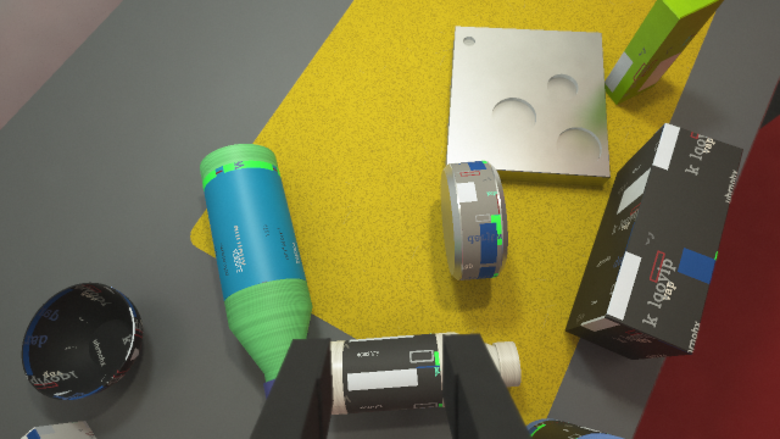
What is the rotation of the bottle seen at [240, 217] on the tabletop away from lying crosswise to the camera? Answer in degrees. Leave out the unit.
73
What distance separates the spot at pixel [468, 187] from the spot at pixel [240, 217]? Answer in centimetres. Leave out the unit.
16.1
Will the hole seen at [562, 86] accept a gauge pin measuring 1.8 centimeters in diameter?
yes
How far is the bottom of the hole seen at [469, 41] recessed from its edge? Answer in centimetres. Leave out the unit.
0.3
